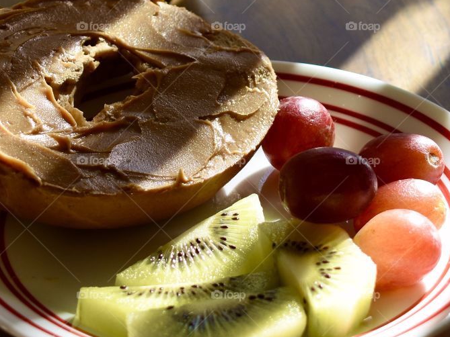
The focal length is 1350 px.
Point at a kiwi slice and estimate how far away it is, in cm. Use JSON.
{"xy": [136, 299], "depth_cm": 35.8}
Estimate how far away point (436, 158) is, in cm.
40.5
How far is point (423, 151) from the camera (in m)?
0.404
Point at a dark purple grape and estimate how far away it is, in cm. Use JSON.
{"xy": [327, 184], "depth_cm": 38.8}
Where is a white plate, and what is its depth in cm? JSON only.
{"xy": [89, 258], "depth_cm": 38.8}
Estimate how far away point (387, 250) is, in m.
0.371
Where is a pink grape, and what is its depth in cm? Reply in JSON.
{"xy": [406, 200], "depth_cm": 39.2}
